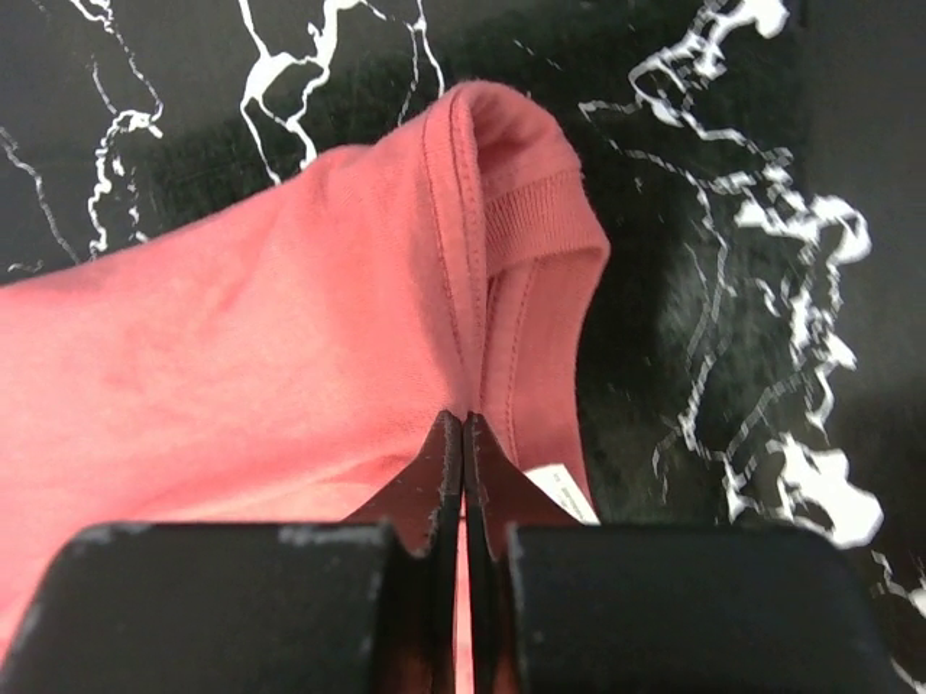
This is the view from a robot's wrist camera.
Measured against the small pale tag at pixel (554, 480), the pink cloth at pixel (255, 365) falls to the left in the image.
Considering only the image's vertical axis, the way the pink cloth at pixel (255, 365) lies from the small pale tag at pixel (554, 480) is up.
